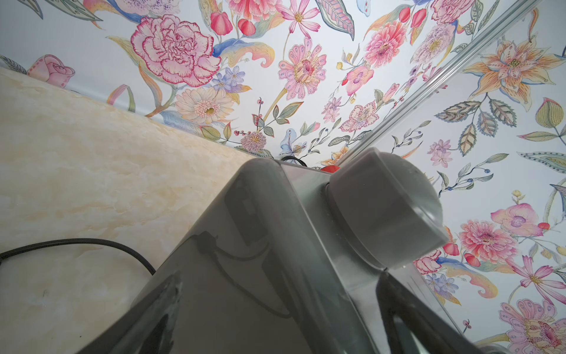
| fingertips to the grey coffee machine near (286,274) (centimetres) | 1.2 |
